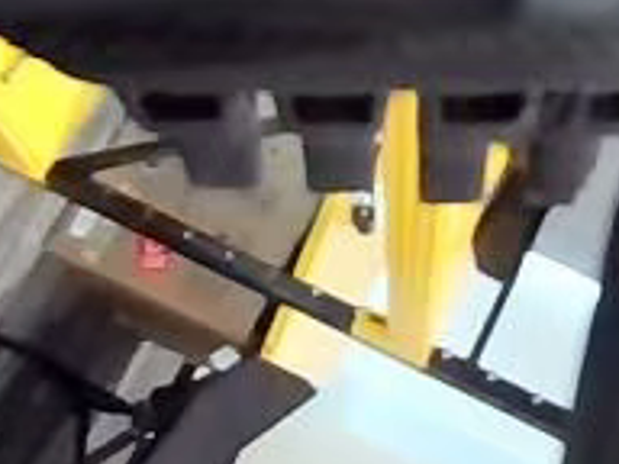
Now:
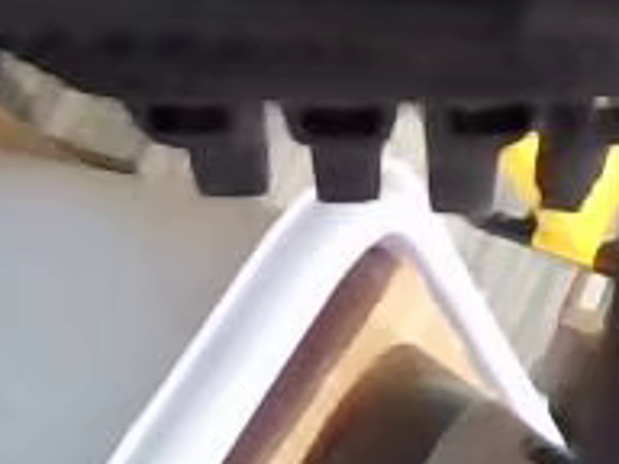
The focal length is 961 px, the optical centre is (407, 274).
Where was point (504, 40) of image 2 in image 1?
on the gripper
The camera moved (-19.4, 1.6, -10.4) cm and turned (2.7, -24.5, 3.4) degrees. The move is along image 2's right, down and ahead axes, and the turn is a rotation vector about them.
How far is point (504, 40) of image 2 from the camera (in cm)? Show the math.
In image 1: it moves with the camera, so can't triangulate
Depth by eye ≈ 6.4 cm
